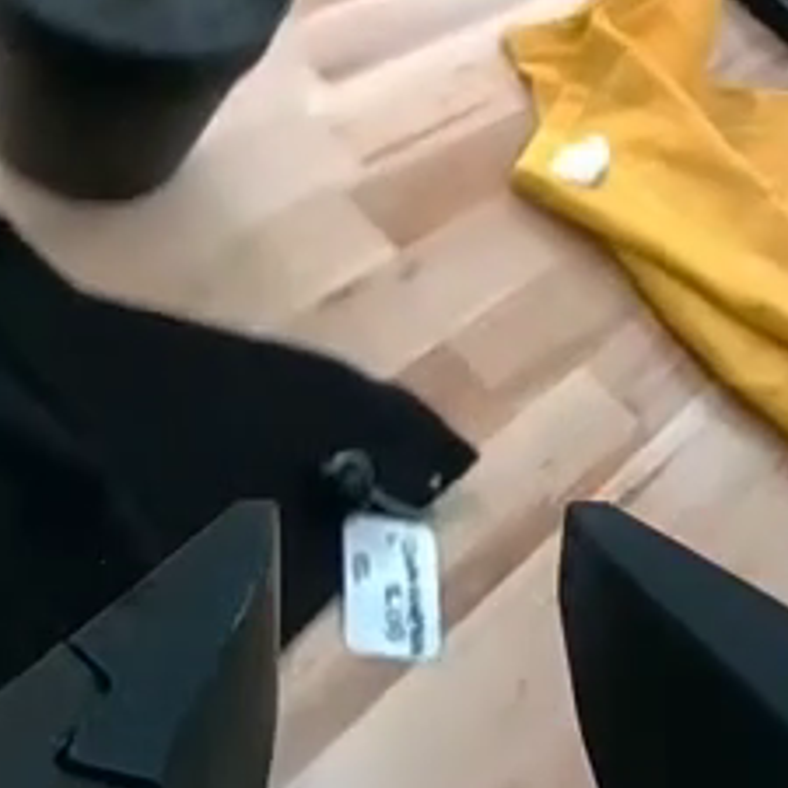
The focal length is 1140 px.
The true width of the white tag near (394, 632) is 35mm.
